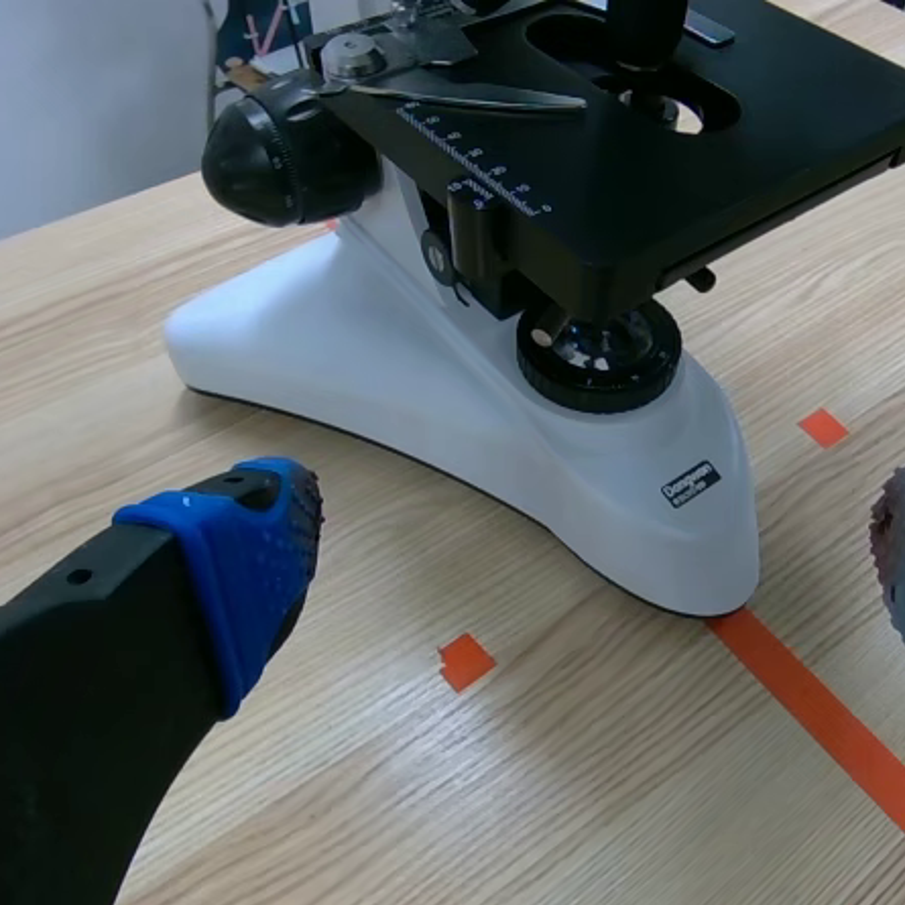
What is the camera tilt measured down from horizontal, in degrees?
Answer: 50°
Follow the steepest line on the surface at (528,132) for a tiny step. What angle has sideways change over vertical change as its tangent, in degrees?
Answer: 87°
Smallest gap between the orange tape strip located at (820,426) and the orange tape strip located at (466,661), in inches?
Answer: 7.9 inches
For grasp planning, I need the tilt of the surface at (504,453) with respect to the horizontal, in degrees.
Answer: 81°
